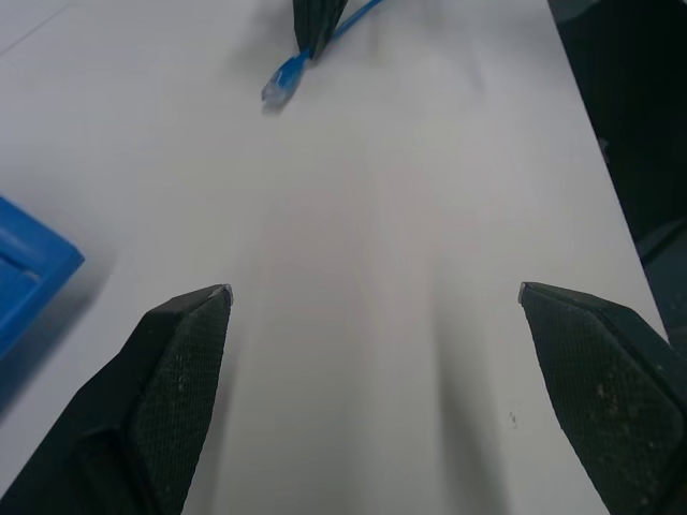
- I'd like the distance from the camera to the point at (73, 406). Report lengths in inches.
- About 2.4in from the camera.
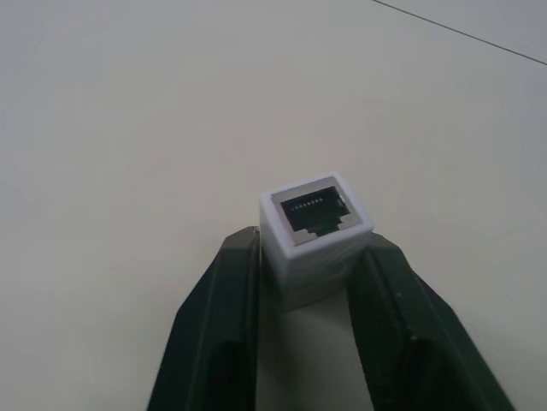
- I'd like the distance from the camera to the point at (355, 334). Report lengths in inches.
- About 3.3in from the camera.
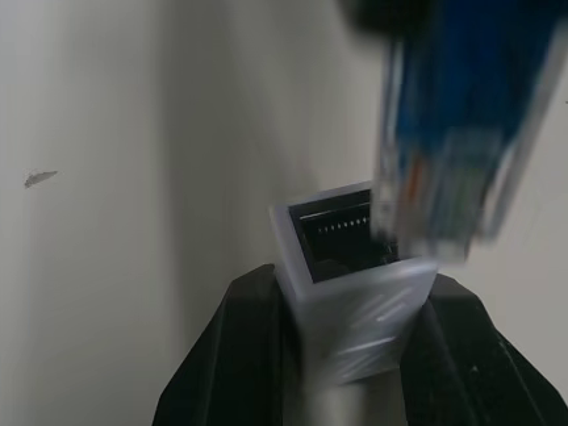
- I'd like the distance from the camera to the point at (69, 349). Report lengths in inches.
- About 3.8in from the camera.
